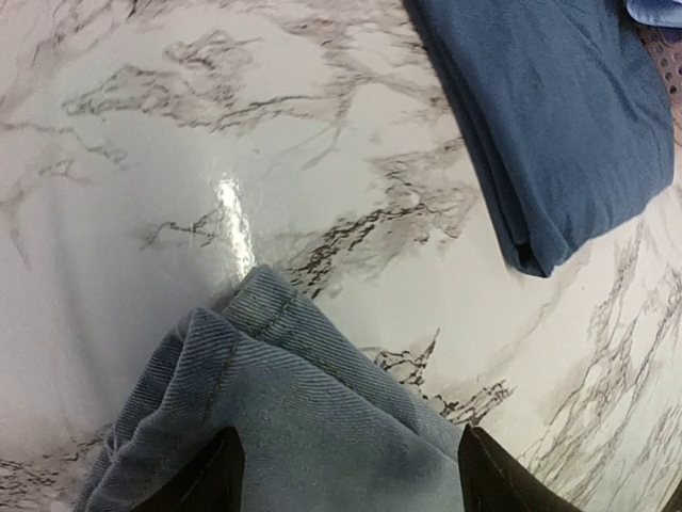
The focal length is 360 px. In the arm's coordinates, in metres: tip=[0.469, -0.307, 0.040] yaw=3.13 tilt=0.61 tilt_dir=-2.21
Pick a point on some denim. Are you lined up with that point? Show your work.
Denim: pixel (337, 437)
Spot straight below the gripper: (329, 428)
Offset right in the image ≈ 0.003 m
Offset up in the image ≈ -0.005 m
Image right, in the arm's axes = (cos(yaw), sin(yaw)) = (cos(3.13), sin(3.13)) = (-1.000, 0.012)
Image up, in the arm's axes = (-sin(yaw), cos(yaw)) = (-0.012, -1.000)
Move = offset right · image right + offset up · image up = 0.003 · (-1.000, 0.012) + (-0.005) · (-0.012, -1.000) = (-0.003, 0.005) m
New position = tip + move = (0.469, -0.307) + (-0.003, 0.005) = (0.466, -0.302) m
Length of the move = √((-0.003)² + 0.005²) = 0.006 m
Lined up (within 0.02 m)? 0.006 < 0.02, so yes
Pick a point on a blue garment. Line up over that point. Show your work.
Blue garment: pixel (552, 85)
Spot straight below the gripper: (329, 428)
Offset right in the image ≈ 0.116 m
Offset up in the image ≈ 0.145 m
Image right, in the arm's axes = (cos(yaw), sin(yaw)) = (cos(3.13), sin(3.13)) = (-1.000, 0.012)
Image up, in the arm's axes = (-sin(yaw), cos(yaw)) = (-0.012, -1.000)
Move = offset right · image right + offset up · image up = 0.116 · (-1.000, 0.012) + 0.145 · (-0.012, -1.000) = (-0.118, -0.144) m
New position = tip + move = (0.469, -0.307) + (-0.118, -0.144) = (0.351, -0.451) m
Length of the move = √((-0.118)² + (-0.144)²) = 0.186 m
Lined up to begin with (within 0.02 m)? 0.186 ≥ 0.02, so no
